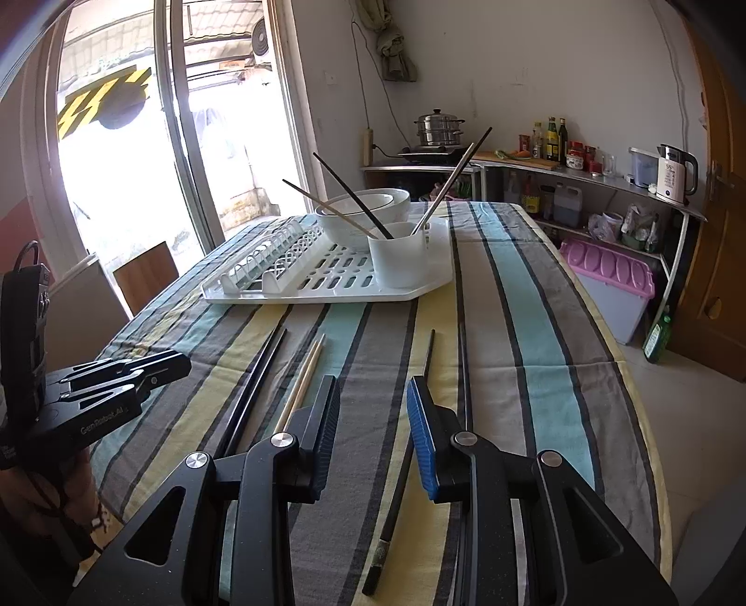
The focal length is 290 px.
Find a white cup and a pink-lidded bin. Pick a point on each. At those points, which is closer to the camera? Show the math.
White cup: at (400, 259), depth ≈ 31.6 cm
Pink-lidded bin: at (610, 293), depth ≈ 93.6 cm
Depths: 31.6 < 93.6
Closer: white cup
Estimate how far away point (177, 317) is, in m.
0.392
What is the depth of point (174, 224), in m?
1.086
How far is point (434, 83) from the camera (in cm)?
137.0
